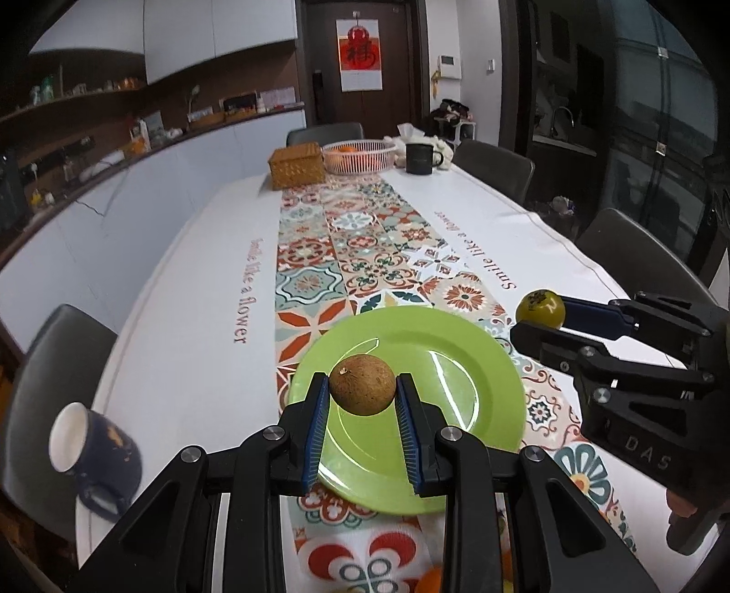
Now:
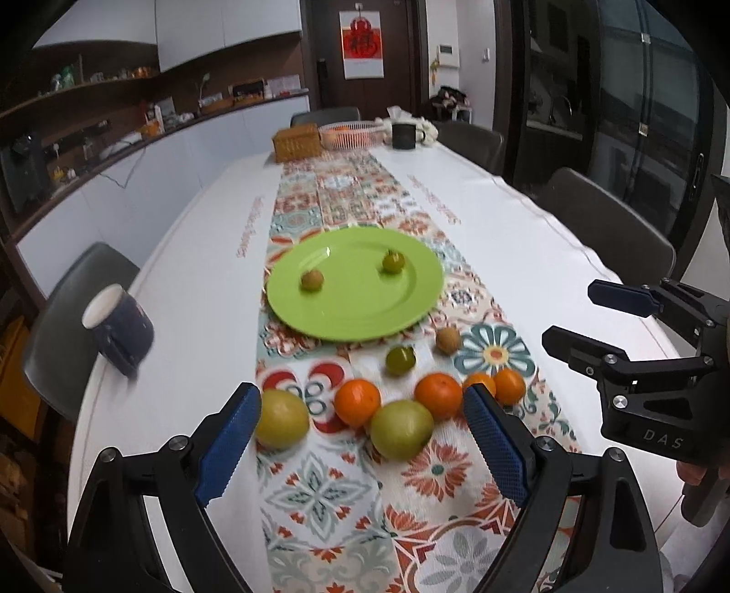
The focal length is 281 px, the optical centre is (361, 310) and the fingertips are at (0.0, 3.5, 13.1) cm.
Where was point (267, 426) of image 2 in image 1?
out of view
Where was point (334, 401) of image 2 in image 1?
[412, 584]
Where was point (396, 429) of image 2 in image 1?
out of view
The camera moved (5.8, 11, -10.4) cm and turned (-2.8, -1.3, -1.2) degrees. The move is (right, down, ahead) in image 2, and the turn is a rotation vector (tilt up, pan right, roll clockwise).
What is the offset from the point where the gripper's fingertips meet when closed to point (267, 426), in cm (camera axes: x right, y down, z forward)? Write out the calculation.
Same point in image 1: out of view, so can't triangulate
Depth ≈ 18.9 cm
Right of the camera ≈ -7.1 cm
Down from the camera ≈ 8.7 cm
From the fingertips = (right, down, depth) - fingertips = (-7.1, 8.7, 18.9) - (0.0, 3.5, 13.1) = (-7.1, 5.2, 5.8) cm
Between the fingers? no
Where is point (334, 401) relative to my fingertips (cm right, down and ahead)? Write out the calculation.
Same point in image 1: (412, 584)
Lens distortion: too large to triangulate
Depth ≈ 21.7 cm
Right of the camera ≈ -2.2 cm
Down from the camera ≈ 7.4 cm
From the fingertips = (right, down, depth) - fingertips = (-2.2, 7.4, 21.7) - (0.0, 3.5, 13.1) = (-2.2, 3.9, 8.6) cm
Between the fingers? no
